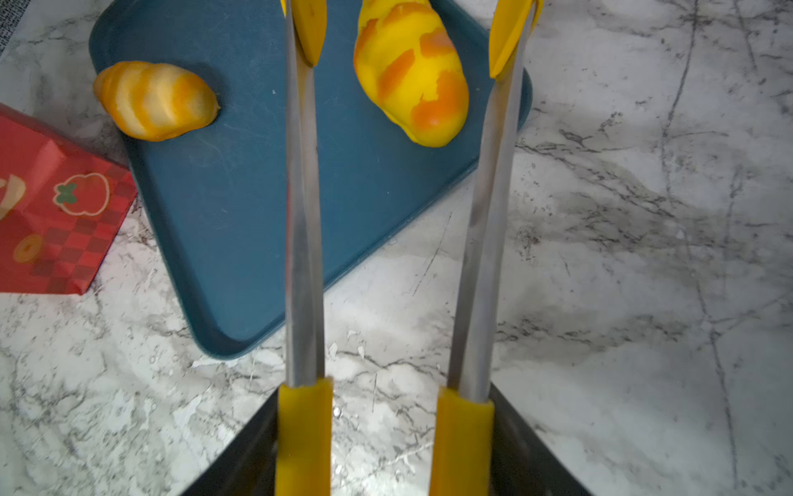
Operator: How long is the striped croissant at (158, 100), measured along its longest visible side?
Robot: 100 mm
